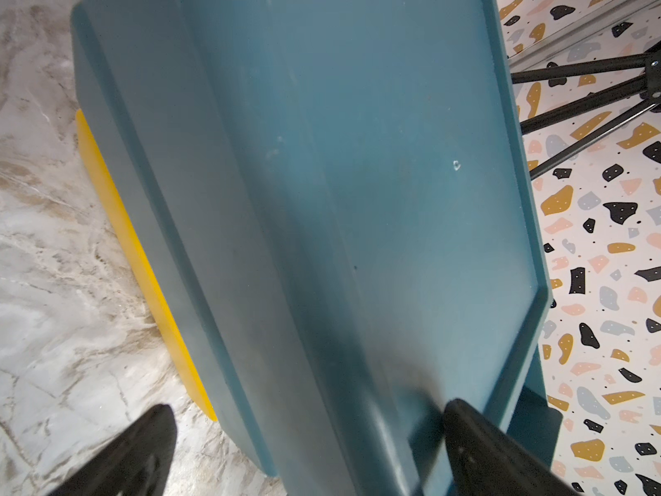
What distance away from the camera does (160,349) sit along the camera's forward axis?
0.220m

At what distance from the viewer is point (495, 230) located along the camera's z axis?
0.476 ft

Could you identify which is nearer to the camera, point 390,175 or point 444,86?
point 390,175

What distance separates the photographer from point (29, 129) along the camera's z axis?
18.0 cm

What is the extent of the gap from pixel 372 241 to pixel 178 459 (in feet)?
0.860

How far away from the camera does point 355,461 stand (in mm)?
66

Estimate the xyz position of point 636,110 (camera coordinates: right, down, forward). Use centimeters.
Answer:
(37.1, -15.6, 37.6)

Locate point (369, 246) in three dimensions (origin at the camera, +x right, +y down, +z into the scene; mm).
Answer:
(10, 0, 77)

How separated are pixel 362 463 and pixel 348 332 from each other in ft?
0.103

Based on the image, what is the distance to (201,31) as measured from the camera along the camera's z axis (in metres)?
0.053

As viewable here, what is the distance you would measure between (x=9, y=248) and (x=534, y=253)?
33.9 cm

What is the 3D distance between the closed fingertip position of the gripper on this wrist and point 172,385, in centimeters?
19.1

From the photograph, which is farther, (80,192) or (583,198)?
(583,198)

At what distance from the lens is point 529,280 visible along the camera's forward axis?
175mm

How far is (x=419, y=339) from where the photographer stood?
0.289ft

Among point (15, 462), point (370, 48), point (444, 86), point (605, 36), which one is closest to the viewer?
point (370, 48)

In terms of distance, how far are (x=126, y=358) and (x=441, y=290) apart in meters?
0.234

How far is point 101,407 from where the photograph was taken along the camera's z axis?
0.189 metres

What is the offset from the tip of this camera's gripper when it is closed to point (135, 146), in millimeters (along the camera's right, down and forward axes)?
(-64, -89, 4)

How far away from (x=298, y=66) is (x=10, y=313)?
0.240m

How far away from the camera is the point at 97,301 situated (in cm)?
19.5

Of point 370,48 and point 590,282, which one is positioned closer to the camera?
point 370,48

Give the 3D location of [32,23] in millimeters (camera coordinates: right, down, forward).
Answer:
(-215, -152, 188)

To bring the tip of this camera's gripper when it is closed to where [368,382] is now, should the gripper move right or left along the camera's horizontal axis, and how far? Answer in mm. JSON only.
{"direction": "right", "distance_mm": 16}

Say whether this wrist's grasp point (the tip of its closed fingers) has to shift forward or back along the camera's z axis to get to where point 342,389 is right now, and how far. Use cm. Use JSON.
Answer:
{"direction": "back", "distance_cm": 3.0}

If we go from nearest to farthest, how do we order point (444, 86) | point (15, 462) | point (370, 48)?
1. point (370, 48)
2. point (444, 86)
3. point (15, 462)

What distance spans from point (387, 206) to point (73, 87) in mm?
263
